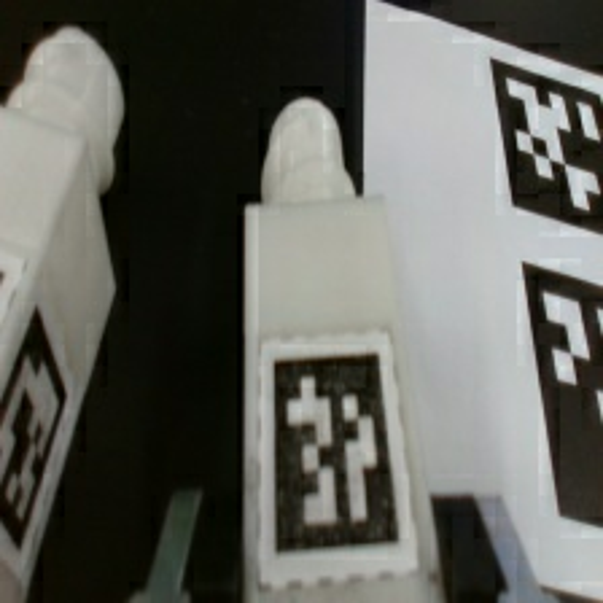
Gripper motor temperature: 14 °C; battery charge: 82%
Query: Distance from point (36,111) to the white tagged plastic leg @ (49,297)? (in cm) Number only.
Result: 3.1
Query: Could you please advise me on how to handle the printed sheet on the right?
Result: Hold it gently by its edges so that it doesn't crease and its printed patterns stay clean.
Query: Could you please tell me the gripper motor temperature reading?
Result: 14 °C
Query: Distance from camera: which is greater, the white tagged plastic leg @ (49,297) or point (577,410)?
Result: point (577,410)
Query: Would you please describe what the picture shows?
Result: Two pale, rounded-tipped pieces bearing black-and-white square-patterned tags are seen over a dark surface, beside a white sheet printed with similar markers.
Query: How far is point (537,362) from where the picture was taken? (in cm) Number only.
Result: 12.6
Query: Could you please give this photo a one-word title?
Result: Markers
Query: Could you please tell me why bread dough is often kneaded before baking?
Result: Kneading develops the gluten, which helps the dough hold gas and gives the bread a chewy structure.
Query: Camera distance of point (36,111)? (in cm) Number only.
Result: 9.7
